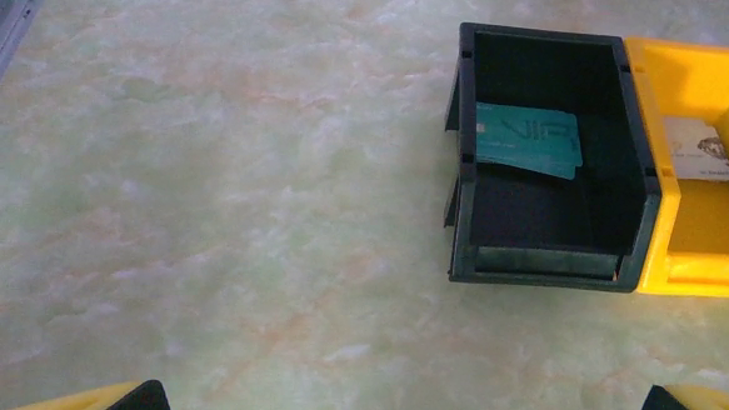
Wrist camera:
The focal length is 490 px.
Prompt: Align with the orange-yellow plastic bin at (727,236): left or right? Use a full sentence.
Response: To center on the orange-yellow plastic bin at (727,236), the arm must translate right.

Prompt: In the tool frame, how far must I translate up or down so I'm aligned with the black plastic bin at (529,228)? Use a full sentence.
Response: The up/down offset of the black plastic bin at (529,228) from the tool axis, in the tool frame, is 104 millimeters down.

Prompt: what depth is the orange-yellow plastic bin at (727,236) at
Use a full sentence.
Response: The distance between the lens and the orange-yellow plastic bin at (727,236) is 363 millimeters.

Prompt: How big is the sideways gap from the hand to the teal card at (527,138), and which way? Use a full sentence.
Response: To line the gripper up with the teal card at (527,138), it needs to move 93 millimeters right.

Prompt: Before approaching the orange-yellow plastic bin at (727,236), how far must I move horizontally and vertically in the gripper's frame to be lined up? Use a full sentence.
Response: In the tool frame, pointing the fingers straight at the orange-yellow plastic bin at (727,236) calls for a shift of 238 millimeters right and 113 millimeters down.

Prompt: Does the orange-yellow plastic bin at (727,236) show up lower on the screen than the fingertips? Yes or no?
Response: No.

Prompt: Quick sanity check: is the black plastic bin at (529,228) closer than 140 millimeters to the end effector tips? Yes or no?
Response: no

